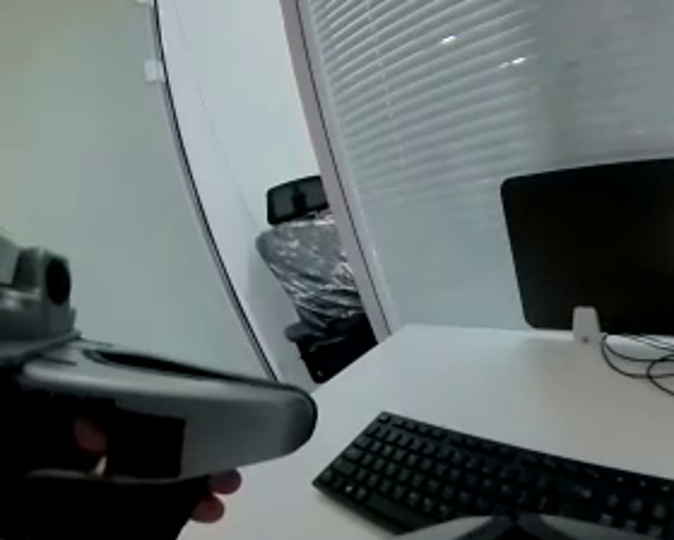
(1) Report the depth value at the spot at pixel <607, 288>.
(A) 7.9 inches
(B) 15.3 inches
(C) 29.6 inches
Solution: B
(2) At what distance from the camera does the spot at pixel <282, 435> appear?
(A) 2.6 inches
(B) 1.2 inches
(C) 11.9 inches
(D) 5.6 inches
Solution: D
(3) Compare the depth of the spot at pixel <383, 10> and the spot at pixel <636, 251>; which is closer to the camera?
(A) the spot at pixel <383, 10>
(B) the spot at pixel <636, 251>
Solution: B
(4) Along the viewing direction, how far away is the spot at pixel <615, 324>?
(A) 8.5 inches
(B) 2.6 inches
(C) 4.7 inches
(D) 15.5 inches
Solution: D
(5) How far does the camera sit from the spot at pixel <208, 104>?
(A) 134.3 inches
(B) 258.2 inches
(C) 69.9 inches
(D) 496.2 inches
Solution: C
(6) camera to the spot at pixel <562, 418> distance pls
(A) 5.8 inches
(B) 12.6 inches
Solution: B
